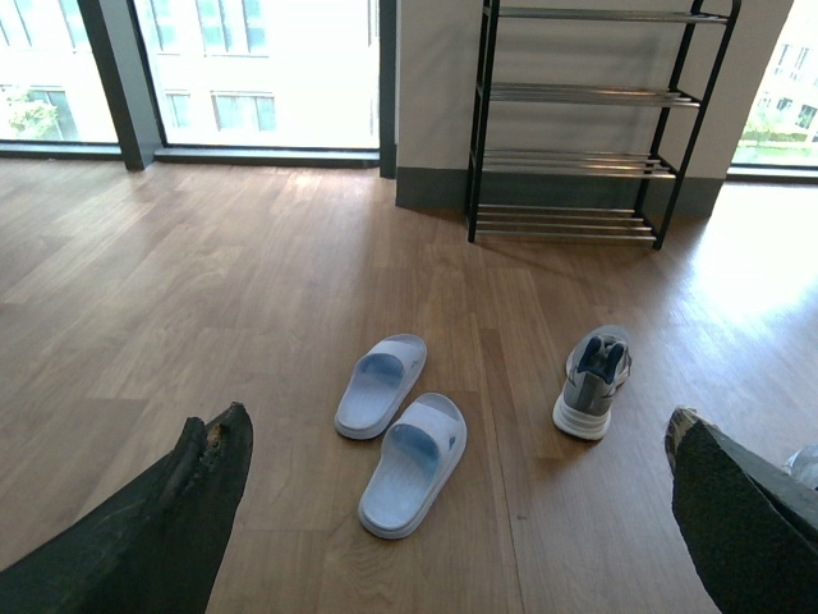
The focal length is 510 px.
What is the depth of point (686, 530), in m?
0.092
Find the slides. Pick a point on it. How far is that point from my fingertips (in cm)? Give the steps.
Where the fingertips would meet: at (454, 421), depth ≈ 10.2 cm
Slides: at (414, 461), depth ≈ 67.3 cm
Ahead = object depth - fingertip depth = 67.3 - 10.2 = 57.1 cm
Right of the fingertips ≈ -0.2 cm
Down from the fingertips ≈ 17.2 cm
Straight-line distance = sqrt(ahead^2 + right^2 + down^2) = sqrt(57.1^2 + (-0.2)^2 + 17.2^2) = 59.6 cm
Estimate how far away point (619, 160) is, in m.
1.405
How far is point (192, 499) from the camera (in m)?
0.077
